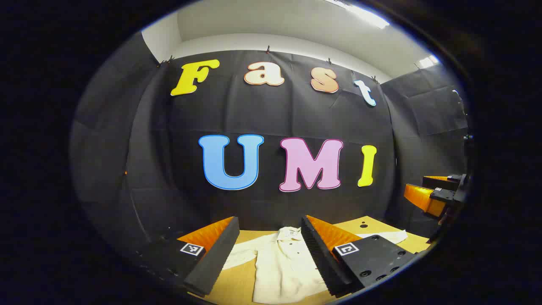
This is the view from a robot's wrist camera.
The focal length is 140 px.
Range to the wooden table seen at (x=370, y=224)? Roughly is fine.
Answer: 57 cm
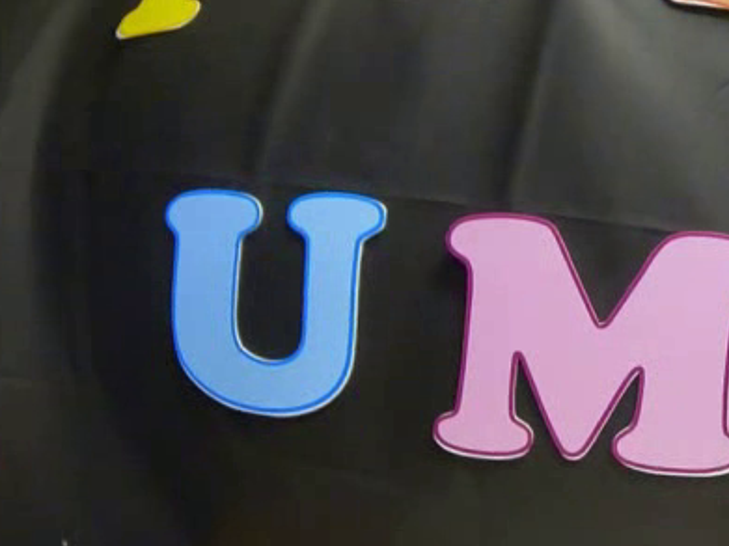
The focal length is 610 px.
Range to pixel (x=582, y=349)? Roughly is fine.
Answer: 61 cm
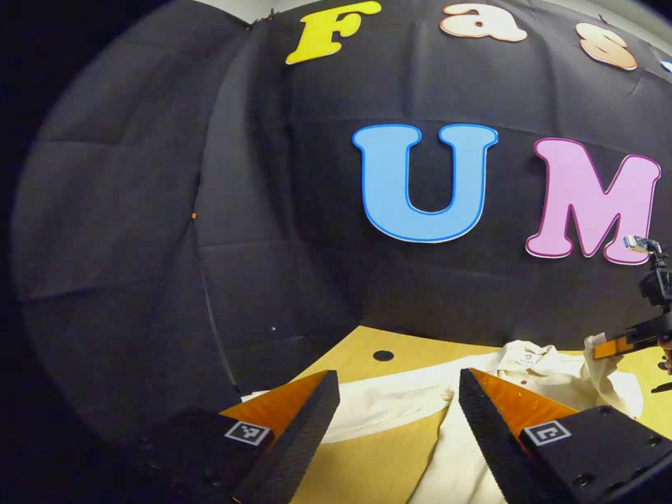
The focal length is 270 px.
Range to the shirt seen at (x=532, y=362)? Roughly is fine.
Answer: 44 cm
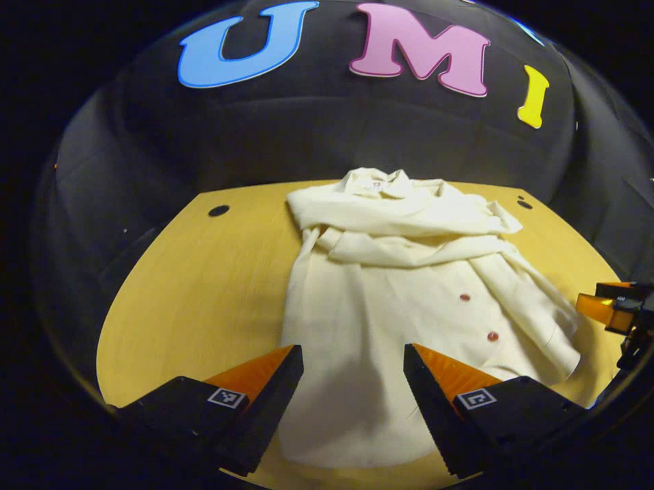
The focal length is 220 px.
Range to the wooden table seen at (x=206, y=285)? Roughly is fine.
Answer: 27 cm
